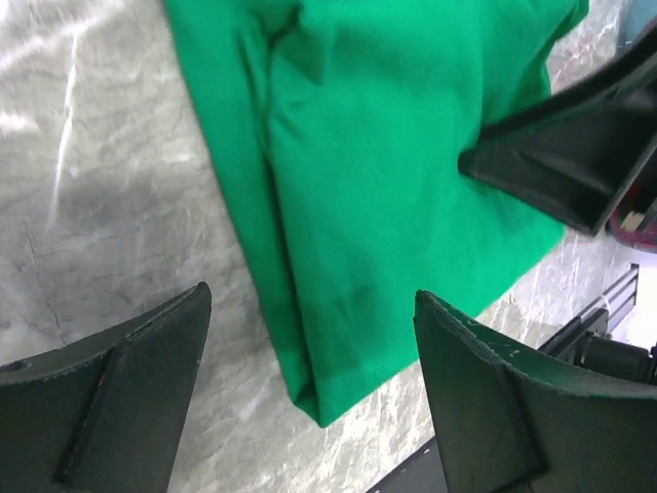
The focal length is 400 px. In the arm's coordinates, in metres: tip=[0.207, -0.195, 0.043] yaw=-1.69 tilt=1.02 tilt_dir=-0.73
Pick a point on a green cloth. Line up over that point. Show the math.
Green cloth: pixel (341, 108)
Spot straight below the gripper: (264, 284)
Error right in the image ≈ 0.029 m
Error up in the image ≈ 0.075 m
Image right, in the arm's axes = (cos(yaw), sin(yaw)) = (cos(-1.69), sin(-1.69)) = (-0.119, -0.993)
Image up, in the arm's axes = (-sin(yaw), cos(yaw)) = (0.993, -0.119)
Move = error right · image right + error up · image up = 0.029 · (-0.119, -0.993) + 0.075 · (0.993, -0.119) = (0.071, -0.038) m
Goal = tip + move = (0.207, -0.195) + (0.071, -0.038) = (0.278, -0.233) m
Distance to move = √(0.071² + (-0.038)²) = 0.081 m
Already lined up (within 0.02 m)? 0.081 ≥ 0.02, so no
